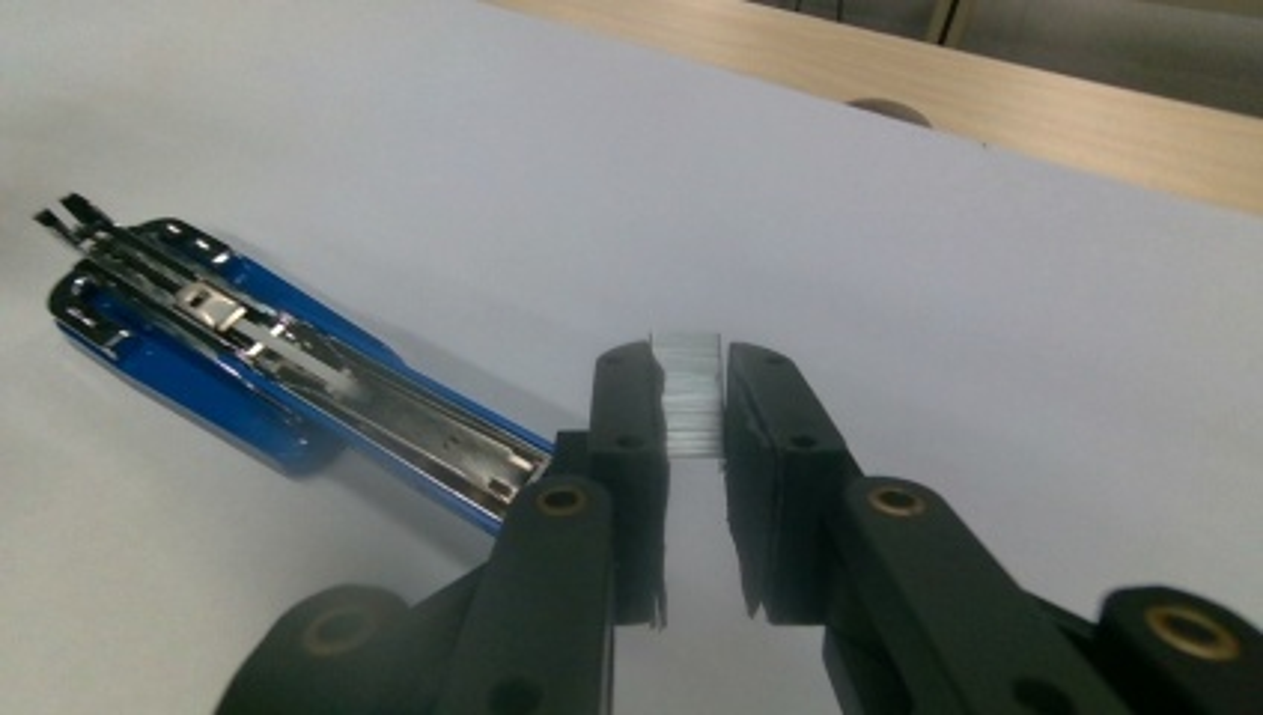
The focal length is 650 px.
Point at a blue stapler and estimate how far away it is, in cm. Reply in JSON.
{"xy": [186, 317], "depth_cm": 20.3}
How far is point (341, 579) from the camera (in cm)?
17.9
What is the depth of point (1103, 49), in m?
1.130
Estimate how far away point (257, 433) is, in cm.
19.6
